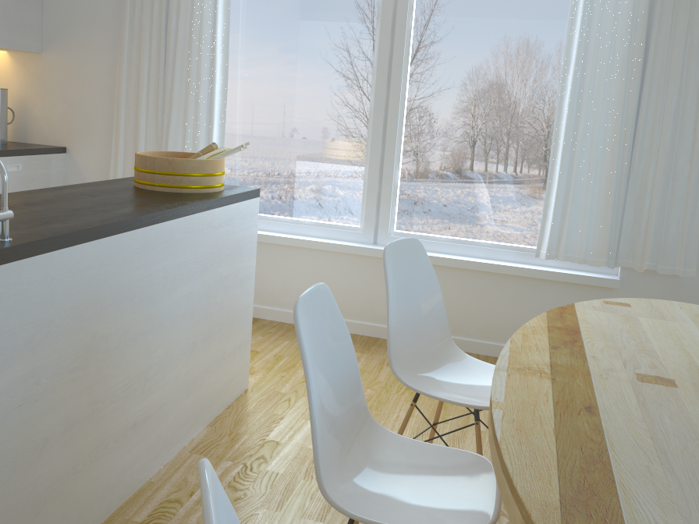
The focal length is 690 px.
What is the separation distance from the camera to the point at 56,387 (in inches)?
73.8

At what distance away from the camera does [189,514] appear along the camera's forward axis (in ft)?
7.51

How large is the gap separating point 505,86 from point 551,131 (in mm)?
351

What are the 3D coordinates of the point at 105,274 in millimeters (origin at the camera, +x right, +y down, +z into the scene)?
(-715, 35, 2018)

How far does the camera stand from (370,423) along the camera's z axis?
6.21 feet

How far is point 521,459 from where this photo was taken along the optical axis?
1285 mm

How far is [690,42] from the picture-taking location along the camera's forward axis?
3407mm

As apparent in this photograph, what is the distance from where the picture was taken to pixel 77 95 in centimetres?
440

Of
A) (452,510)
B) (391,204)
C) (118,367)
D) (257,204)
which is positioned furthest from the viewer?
(391,204)

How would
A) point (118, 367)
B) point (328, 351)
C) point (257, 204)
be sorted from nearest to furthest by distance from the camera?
point (328, 351) → point (118, 367) → point (257, 204)

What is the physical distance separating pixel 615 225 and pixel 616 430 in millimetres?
2375

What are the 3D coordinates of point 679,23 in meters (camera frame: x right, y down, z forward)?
(1.64, -1.19, 3.39)

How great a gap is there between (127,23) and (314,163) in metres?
1.45

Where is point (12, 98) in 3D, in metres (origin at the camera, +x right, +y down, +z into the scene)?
(-2.27, -1.10, 4.53)

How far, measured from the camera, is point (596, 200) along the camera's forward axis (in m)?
3.62

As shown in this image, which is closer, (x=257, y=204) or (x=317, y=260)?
(x=257, y=204)

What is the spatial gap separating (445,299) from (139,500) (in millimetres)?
2183

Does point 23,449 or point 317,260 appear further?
point 317,260

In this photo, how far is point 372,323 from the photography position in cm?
418

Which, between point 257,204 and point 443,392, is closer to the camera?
point 443,392

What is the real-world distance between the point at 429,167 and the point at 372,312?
0.93 metres

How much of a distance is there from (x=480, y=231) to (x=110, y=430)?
246cm

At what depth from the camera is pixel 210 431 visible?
2.85m
